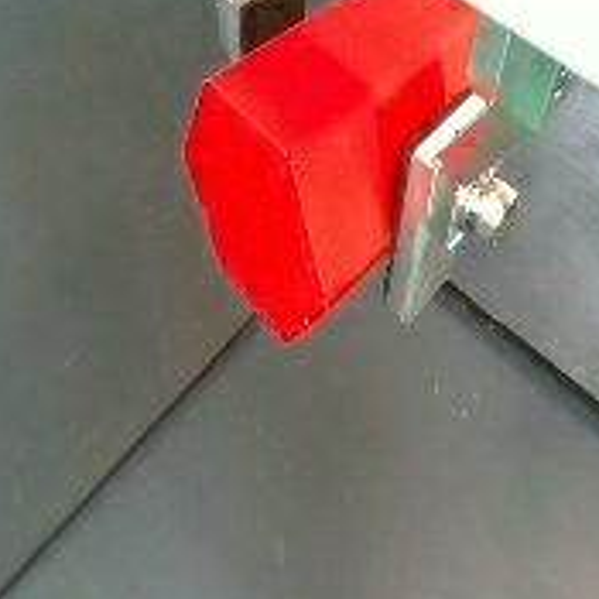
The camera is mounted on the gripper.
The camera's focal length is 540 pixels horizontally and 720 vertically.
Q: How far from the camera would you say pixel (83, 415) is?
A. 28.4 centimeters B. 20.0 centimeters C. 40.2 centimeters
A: A.
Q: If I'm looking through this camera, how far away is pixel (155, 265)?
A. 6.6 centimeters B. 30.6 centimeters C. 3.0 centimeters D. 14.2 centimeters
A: B.
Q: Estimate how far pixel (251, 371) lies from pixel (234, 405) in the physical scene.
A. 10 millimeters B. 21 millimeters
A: B.
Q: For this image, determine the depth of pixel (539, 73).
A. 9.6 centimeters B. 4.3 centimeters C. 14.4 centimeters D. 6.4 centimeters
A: A.
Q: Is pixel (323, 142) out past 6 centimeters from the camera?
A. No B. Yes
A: B.
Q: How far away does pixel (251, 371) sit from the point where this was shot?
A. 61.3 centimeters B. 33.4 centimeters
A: B.
